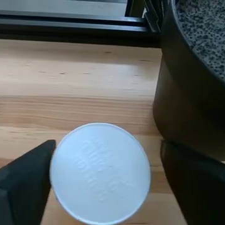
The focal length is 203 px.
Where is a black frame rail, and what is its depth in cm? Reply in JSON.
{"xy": [13, 25], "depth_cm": 20.6}
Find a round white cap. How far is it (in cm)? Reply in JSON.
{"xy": [101, 172], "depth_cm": 9.1}
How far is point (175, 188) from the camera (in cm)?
9.1
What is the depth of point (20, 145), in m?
0.17
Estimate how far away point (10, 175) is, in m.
0.07
